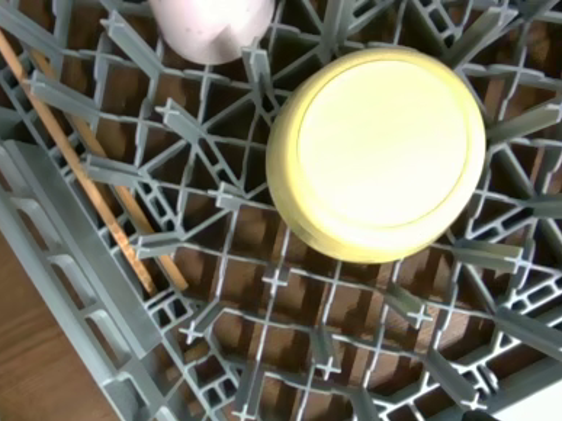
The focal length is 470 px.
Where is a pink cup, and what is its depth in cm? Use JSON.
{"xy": [209, 28], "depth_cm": 26.4}
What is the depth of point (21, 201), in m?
0.272
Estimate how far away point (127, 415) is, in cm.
25.9
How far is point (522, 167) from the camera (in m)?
0.305
